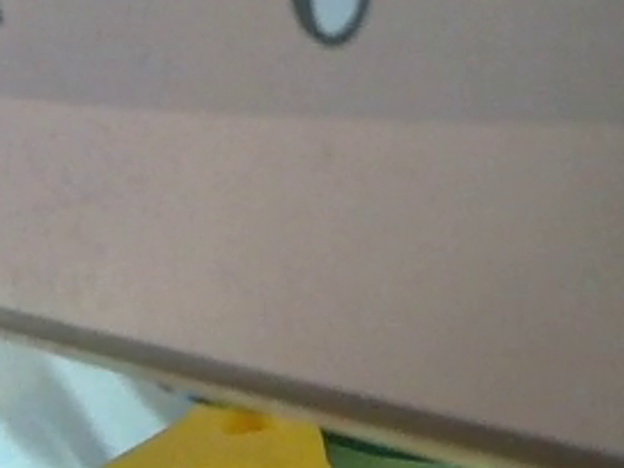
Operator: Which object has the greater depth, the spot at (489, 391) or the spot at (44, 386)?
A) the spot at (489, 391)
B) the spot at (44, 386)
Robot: B
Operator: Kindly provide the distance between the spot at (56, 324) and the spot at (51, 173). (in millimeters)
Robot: 9 mm
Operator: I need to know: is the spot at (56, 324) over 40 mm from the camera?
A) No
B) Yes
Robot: B
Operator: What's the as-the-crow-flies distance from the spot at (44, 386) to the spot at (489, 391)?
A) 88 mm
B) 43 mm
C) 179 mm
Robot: C
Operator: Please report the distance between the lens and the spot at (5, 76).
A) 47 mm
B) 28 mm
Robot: A
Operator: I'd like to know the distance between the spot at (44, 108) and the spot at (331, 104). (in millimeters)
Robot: 17 mm
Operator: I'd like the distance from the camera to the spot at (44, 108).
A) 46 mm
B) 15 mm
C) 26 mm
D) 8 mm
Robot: A
